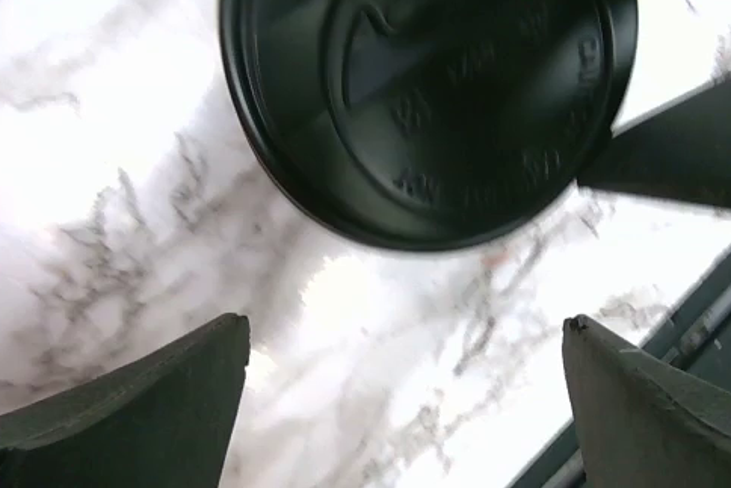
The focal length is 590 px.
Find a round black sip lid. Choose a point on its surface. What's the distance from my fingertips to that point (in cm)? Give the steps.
Where the fingertips would meet: at (403, 328), depth ~ 14.9 cm
Round black sip lid: at (429, 38), depth ~ 11.3 cm
Ahead = object depth - fingertip depth = 11.3 - 14.9 = -3.6 cm
Right of the fingertips ~ 0.7 cm
Down from the fingertips ~ -6.0 cm
Distance = sqrt(ahead**2 + right**2 + down**2) = sqrt((-3.6)**2 + 0.7**2 + (-6.0)**2) = 7.0 cm
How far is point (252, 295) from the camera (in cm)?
23.5
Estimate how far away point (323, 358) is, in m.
0.249
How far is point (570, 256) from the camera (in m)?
0.272
